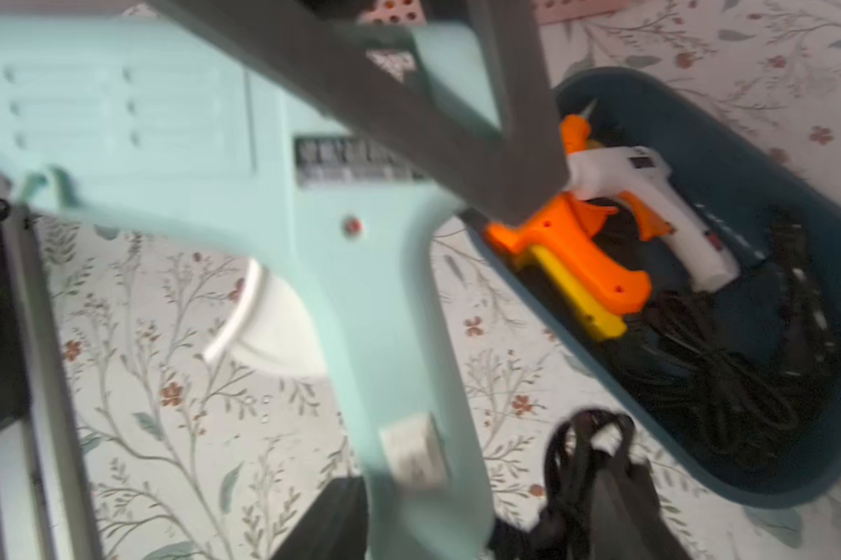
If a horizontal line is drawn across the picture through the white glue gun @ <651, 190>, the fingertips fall below it.
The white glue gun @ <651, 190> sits 31.4 centimetres from the camera.
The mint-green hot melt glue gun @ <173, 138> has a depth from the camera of 8.1 centimetres.
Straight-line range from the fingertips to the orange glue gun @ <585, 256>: 20.9 centimetres.
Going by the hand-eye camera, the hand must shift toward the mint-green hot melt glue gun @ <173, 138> up.
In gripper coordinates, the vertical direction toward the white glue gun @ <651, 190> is down.
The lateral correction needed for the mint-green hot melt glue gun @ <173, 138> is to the left.
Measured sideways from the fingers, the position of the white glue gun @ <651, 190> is 11.2 centimetres right.
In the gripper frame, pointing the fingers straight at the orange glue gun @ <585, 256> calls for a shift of 6.3 centimetres right and 5.1 centimetres down.
